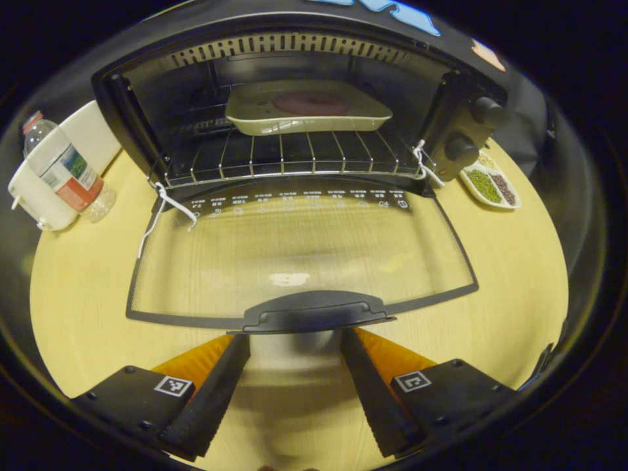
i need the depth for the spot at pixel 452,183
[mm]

244 millimeters.

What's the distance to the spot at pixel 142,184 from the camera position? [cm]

22 centimeters.

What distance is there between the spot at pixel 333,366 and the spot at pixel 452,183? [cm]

29 centimeters.

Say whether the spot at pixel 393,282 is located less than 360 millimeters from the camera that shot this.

Yep.

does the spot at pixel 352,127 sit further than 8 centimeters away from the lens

Yep.

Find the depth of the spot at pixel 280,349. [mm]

137 millimeters.

